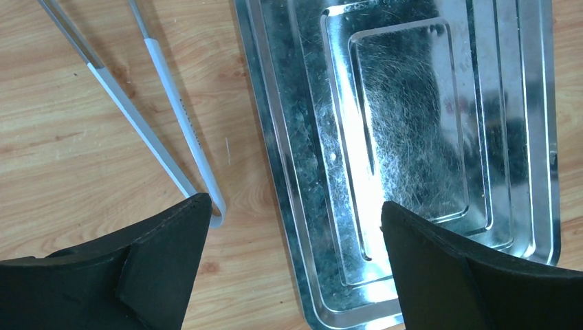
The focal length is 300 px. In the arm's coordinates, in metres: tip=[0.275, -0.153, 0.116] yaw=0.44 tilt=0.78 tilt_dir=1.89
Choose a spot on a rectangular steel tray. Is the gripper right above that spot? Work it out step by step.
Rectangular steel tray: at (403, 85)
Going straight down, the gripper lands at: (282, 177)
Offset right in the image ≈ 0.102 m
Offset up in the image ≈ 0.080 m
Image right, in the arm's axes = (cos(yaw), sin(yaw)) = (cos(0.44), sin(0.44)) = (0.905, 0.426)
Image up, in the arm's axes = (-sin(yaw), cos(yaw)) = (-0.426, 0.905)
Move = offset right × image right + offset up × image up = 0.102 × (0.905, 0.426) + 0.080 × (-0.426, 0.905) = (0.058, 0.116) m
New position = tip + move = (0.275, -0.153) + (0.058, 0.116) = (0.333, -0.037) m
Distance to move = √(0.058² + 0.116²) = 0.130 m
Lined up (within 0.02 m)? 0.130 ≥ 0.02, so no
